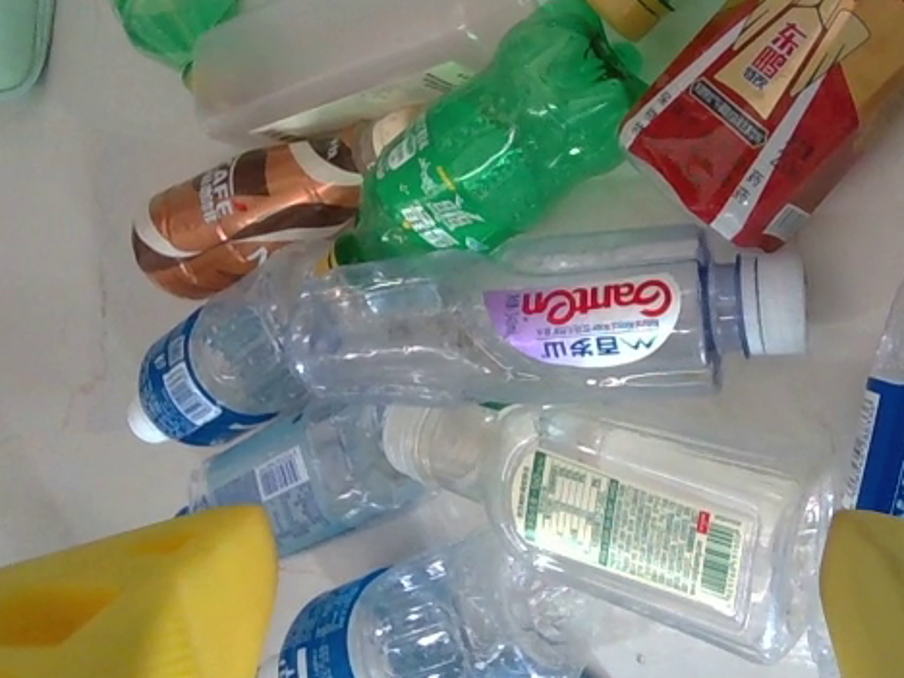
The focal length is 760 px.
> If the white barcode label at [184, 391] is the target, is a leftward correction in the camera view the wrong move?
no
> Would a small move of the gripper to the camera's left take it farther from the white barcode label at [184, 391]?
no
